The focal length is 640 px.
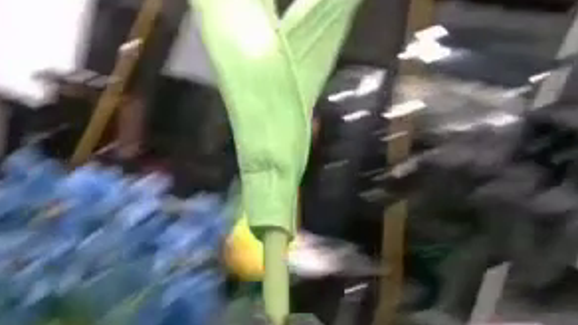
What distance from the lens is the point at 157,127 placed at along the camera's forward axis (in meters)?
4.065

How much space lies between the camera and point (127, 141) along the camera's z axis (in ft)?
7.870

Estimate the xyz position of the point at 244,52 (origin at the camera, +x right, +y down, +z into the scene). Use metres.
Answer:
(-0.009, -0.020, 0.121)

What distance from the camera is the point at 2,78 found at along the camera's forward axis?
13.162 feet

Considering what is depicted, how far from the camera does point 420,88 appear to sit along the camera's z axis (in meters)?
3.441

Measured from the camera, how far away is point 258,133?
11.6cm

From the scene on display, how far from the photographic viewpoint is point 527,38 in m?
3.237

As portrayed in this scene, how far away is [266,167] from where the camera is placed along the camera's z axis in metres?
0.114

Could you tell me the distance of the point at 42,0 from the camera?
12.879 ft

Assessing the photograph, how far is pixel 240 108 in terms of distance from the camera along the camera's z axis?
11.8 centimetres
